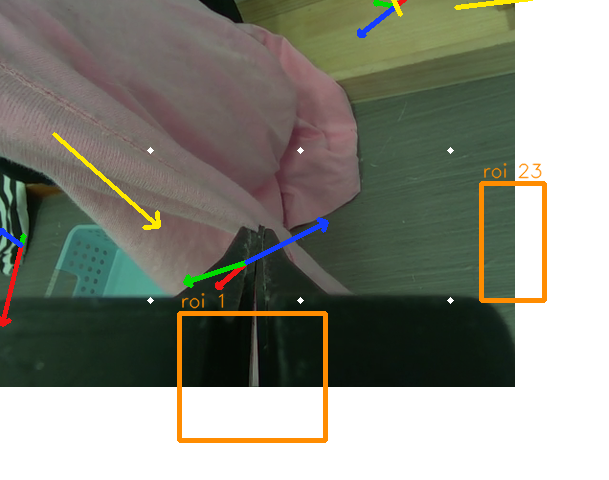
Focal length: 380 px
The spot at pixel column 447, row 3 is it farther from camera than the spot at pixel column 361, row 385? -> Yes
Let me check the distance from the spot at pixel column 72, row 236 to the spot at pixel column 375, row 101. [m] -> Roughly 0.457 m
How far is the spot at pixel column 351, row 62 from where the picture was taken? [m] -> Roughly 0.537 m
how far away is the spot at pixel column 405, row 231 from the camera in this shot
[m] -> Roughly 0.409 m
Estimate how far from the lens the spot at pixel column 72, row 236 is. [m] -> Roughly 0.532 m
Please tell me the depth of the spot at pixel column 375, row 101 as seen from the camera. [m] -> Roughly 0.496 m
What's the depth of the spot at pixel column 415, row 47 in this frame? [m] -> Roughly 0.496 m
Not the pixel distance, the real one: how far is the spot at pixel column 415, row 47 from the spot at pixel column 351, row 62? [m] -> Roughly 0.088 m
